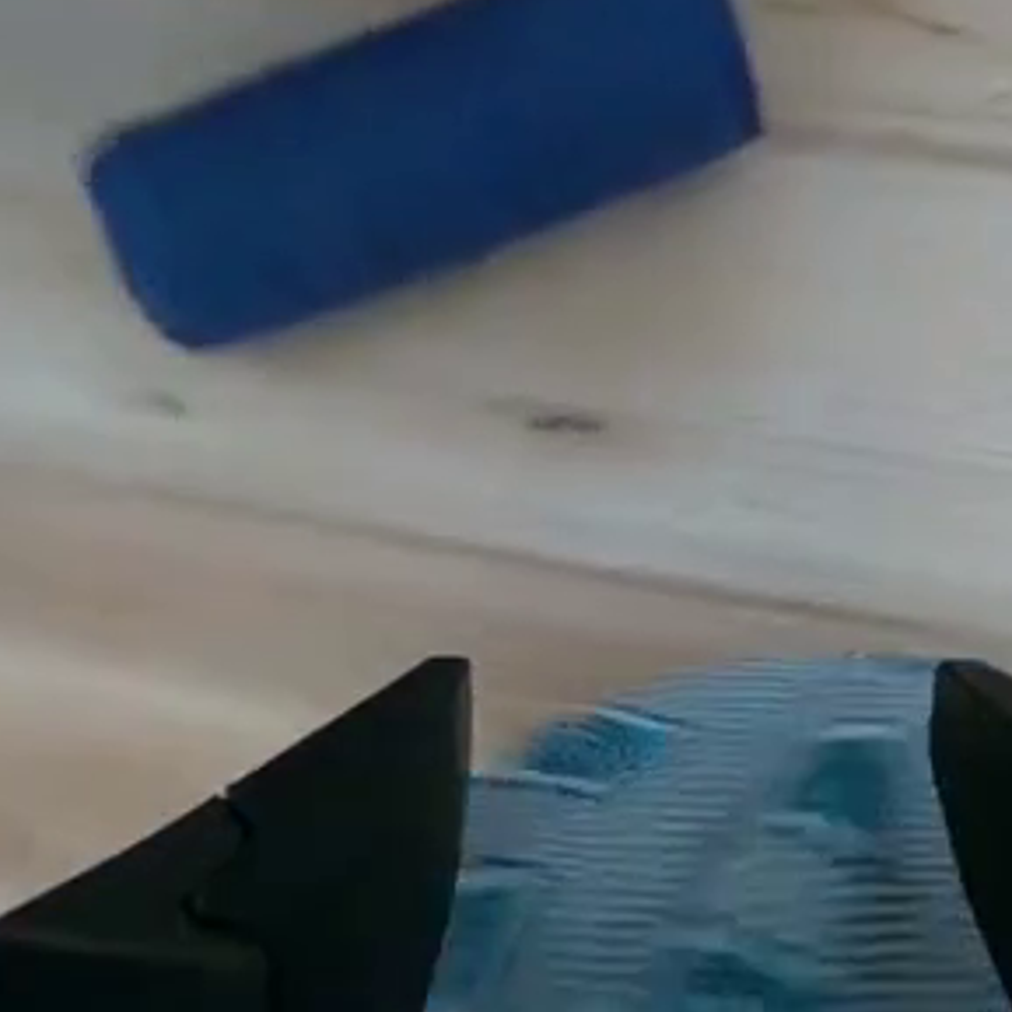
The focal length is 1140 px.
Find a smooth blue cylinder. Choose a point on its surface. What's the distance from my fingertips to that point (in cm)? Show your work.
Where the fingertips would meet: at (708, 702), depth ≈ 10.9 cm
Smooth blue cylinder: at (428, 131), depth ≈ 17.7 cm
Forward = object depth - fingertip depth = 17.7 - 10.9 = 6.8 cm
Right of the fingertips ≈ -3.7 cm
Down from the fingertips ≈ -7.7 cm
Distance = √(forward² + right² + down²) = √(6.8² + (-3.7)² + (-7.7)²) = 10.9 cm
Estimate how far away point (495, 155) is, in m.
0.179
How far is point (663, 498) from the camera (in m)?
0.199
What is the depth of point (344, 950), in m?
0.070
